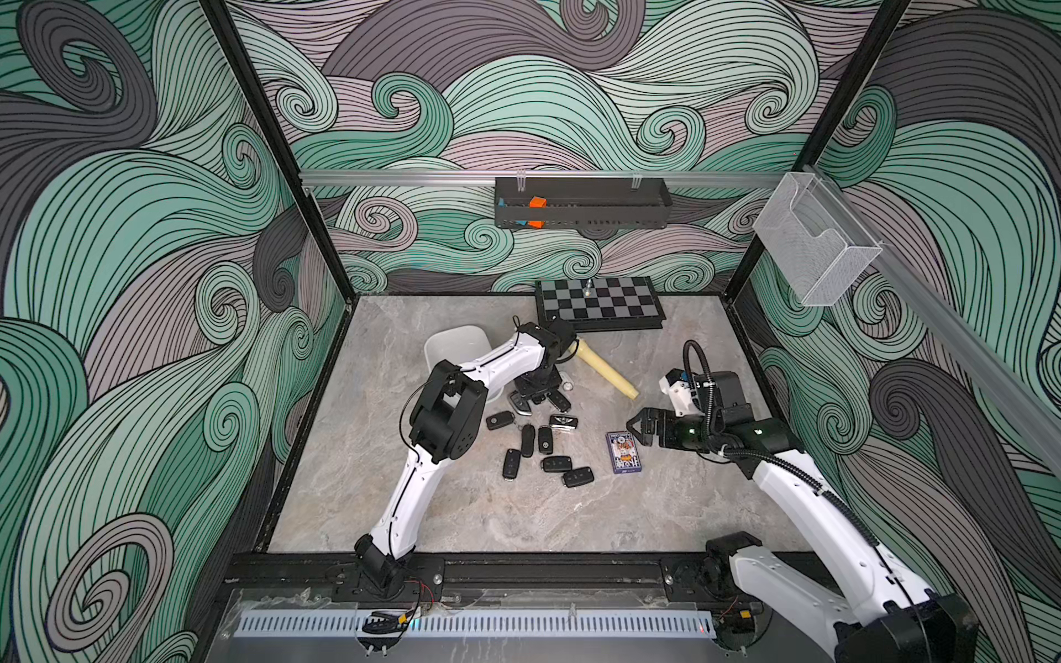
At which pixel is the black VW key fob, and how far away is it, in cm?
(505, 418), 95.9 cm
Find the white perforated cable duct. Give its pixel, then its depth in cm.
(563, 624), 70.7 cm
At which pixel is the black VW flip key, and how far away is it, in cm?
(546, 438), 92.5 cm
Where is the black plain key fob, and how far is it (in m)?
(528, 431), 0.936 m
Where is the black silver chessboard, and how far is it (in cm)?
(575, 304), 116.4 cm
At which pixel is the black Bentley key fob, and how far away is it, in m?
(557, 421), 0.952 m
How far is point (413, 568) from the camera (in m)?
0.757
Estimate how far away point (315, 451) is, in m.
0.918
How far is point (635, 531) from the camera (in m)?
0.808
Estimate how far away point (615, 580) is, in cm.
76.1
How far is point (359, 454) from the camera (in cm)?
91.2
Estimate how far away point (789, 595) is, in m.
0.529
